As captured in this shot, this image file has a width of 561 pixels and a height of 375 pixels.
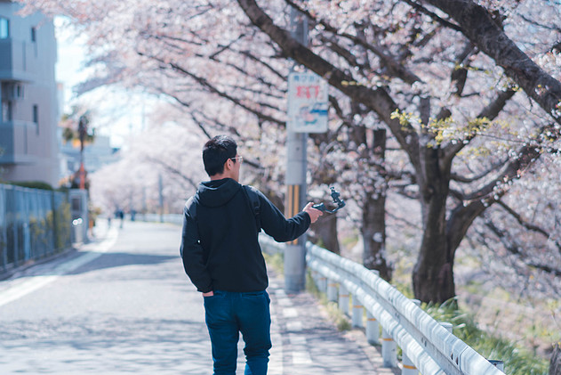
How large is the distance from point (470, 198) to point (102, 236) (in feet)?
119

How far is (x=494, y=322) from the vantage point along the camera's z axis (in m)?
14.4

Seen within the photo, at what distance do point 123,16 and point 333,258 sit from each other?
974cm

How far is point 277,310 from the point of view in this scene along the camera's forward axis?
38.7 feet

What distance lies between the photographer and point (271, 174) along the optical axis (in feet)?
81.6

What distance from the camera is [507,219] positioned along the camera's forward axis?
59.7ft

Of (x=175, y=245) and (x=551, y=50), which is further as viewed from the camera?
(x=175, y=245)

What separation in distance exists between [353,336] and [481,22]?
396cm

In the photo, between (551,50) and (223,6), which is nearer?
(551,50)

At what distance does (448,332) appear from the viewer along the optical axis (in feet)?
15.2

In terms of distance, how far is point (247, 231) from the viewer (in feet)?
16.7

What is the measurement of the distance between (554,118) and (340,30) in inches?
248

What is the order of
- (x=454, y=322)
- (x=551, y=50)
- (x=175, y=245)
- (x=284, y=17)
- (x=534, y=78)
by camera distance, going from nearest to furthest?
1. (x=534, y=78)
2. (x=551, y=50)
3. (x=454, y=322)
4. (x=284, y=17)
5. (x=175, y=245)

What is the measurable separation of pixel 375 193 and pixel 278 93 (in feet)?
19.0

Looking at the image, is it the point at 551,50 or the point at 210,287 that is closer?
the point at 210,287

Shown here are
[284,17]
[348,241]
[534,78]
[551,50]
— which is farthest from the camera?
[348,241]

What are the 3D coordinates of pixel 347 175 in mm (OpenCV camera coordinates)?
(1424, -244, 18213)

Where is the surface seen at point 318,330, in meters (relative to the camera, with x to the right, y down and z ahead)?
(0.44, 1.66, 9.85)

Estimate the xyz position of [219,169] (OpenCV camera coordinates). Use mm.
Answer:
(-363, -104, 5096)

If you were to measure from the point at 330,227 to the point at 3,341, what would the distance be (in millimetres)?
12928

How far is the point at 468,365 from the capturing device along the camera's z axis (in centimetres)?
389

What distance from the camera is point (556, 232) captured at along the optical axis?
614 inches

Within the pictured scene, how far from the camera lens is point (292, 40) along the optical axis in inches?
387
